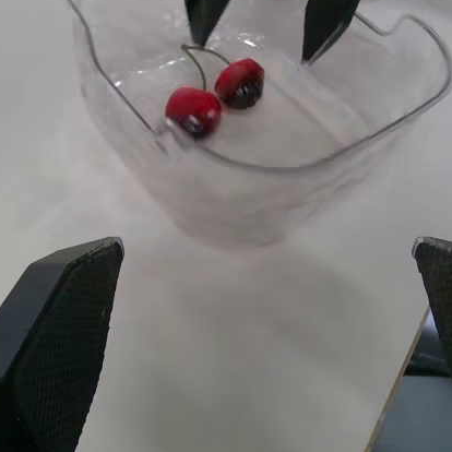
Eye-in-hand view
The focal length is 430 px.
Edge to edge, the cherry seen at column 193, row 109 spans 3.0 cm.
